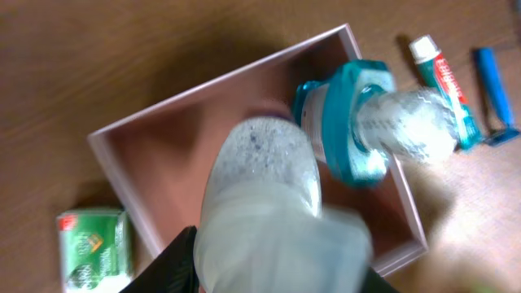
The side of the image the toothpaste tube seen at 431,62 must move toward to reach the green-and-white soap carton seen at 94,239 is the left.
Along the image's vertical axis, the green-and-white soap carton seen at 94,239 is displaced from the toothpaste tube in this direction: down.
